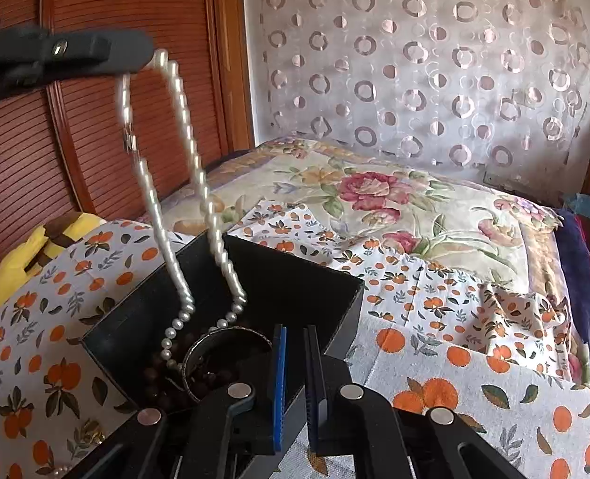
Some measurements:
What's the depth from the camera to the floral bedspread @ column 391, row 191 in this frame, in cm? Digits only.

96.8

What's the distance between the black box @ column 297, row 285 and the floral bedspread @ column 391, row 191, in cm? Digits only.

87.5

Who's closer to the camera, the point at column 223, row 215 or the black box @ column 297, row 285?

black box @ column 297, row 285

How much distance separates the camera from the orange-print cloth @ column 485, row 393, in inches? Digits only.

5.6

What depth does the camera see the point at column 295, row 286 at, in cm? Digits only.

18.6

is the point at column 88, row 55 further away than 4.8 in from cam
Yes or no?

no

